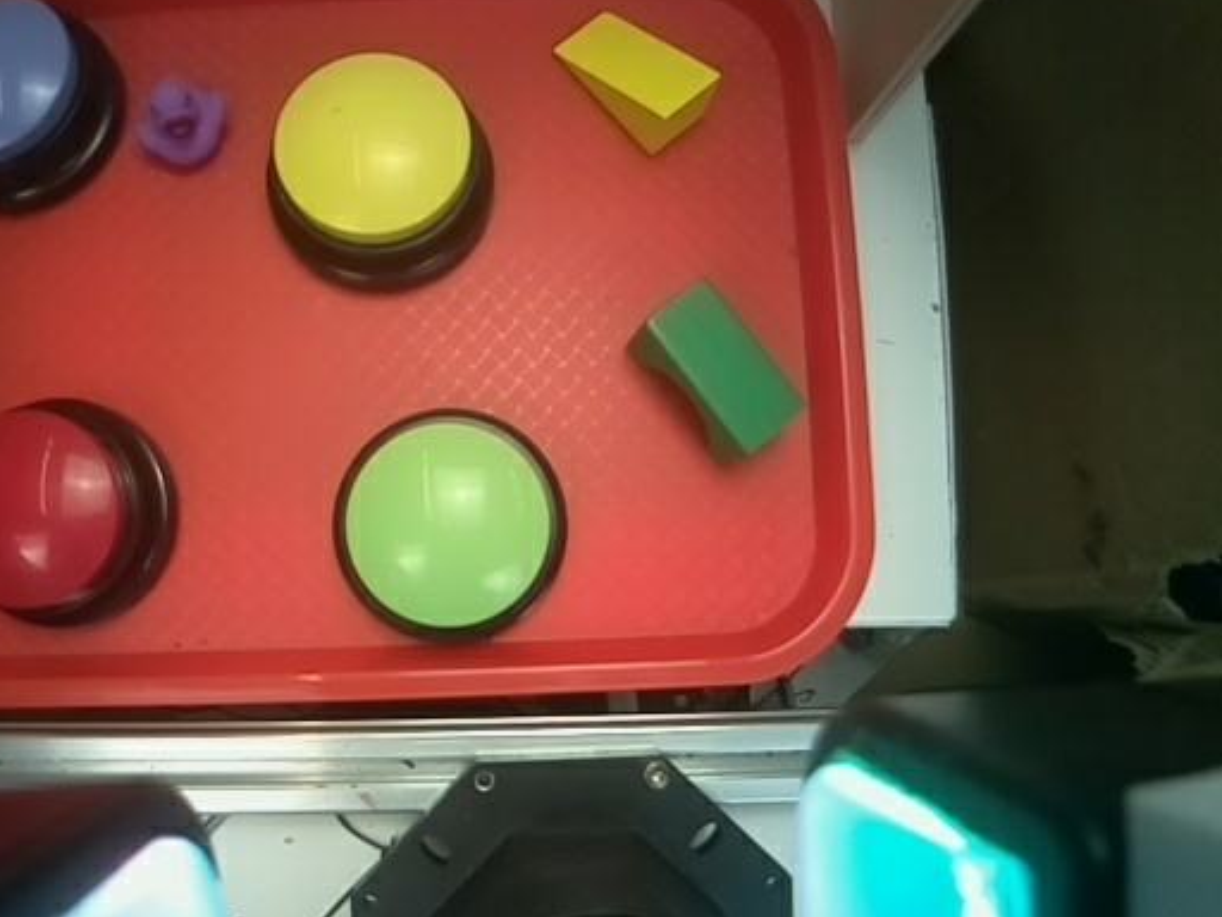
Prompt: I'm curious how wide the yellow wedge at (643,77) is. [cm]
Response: Around 3.7 centimeters across.

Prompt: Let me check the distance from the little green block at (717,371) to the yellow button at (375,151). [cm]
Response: Roughly 15.3 centimeters in a straight line.

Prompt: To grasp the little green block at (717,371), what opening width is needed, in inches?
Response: I'd say 1.4 inches.

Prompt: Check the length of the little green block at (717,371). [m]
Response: 0.067 meters end to end.

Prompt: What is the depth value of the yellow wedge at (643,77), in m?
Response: I'd say 0.317 meters.

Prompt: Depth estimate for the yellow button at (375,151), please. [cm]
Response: 28.7 centimeters from the camera.

